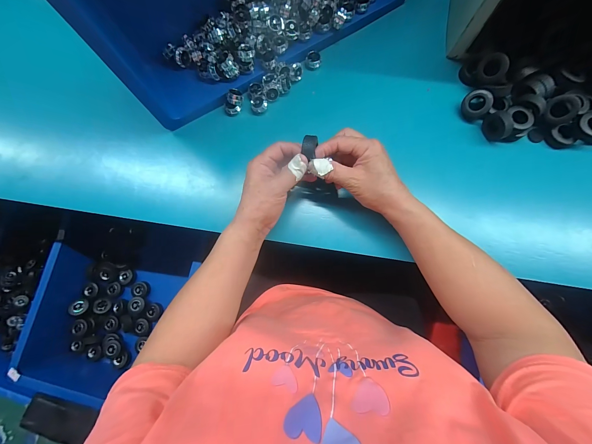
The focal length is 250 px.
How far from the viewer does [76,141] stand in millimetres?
401

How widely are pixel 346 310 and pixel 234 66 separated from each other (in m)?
0.391

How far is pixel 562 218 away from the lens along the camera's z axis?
14.00 inches

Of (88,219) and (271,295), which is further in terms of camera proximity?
(88,219)

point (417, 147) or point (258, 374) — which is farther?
point (417, 147)

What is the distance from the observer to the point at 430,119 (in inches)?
15.44

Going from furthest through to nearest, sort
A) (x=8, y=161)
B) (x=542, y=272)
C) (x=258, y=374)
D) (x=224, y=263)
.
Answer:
1. (x=8, y=161)
2. (x=542, y=272)
3. (x=224, y=263)
4. (x=258, y=374)

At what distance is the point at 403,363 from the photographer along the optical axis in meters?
0.222

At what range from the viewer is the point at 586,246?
1.125 ft

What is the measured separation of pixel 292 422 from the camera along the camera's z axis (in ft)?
0.563

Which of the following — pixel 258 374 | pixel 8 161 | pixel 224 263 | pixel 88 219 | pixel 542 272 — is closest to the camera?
pixel 258 374

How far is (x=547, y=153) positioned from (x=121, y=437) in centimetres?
60.6

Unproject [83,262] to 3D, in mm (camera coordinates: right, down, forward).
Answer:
(-470, 90, 563)

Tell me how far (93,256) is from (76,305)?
11.0cm

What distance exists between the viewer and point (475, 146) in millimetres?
380

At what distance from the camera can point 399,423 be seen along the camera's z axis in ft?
0.564

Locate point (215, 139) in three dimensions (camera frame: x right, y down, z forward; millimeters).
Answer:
(-124, -128, 393)

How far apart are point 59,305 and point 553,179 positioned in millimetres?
930

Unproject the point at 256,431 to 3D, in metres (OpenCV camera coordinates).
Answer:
(-0.026, 0.139, 0.168)

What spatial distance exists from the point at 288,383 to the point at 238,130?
34.8 centimetres

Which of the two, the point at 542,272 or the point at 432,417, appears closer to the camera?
the point at 432,417

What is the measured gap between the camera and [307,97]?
0.411m

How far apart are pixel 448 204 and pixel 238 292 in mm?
321
